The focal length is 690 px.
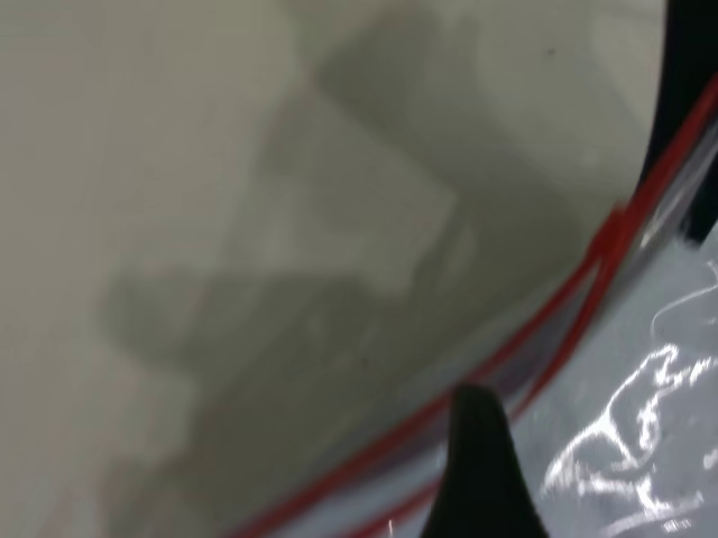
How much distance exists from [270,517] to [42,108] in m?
0.166

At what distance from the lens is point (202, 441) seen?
0.800 ft

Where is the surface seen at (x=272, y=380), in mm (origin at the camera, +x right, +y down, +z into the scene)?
(-34, 38, 249)

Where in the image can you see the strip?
[539,337]

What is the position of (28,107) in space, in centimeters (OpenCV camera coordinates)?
(-11.9, -6.0, 24.4)

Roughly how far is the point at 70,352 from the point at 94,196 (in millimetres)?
56

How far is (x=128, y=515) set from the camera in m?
0.237

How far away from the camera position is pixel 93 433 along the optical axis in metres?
0.238

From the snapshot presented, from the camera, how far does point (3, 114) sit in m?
0.242

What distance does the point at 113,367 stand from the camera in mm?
241

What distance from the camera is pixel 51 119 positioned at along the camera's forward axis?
245 millimetres

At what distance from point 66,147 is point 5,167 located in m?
0.021

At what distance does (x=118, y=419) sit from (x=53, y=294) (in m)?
0.049

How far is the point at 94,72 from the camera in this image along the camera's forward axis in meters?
0.250

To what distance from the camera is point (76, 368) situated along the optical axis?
23.9 centimetres

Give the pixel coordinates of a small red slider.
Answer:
[614, 228]
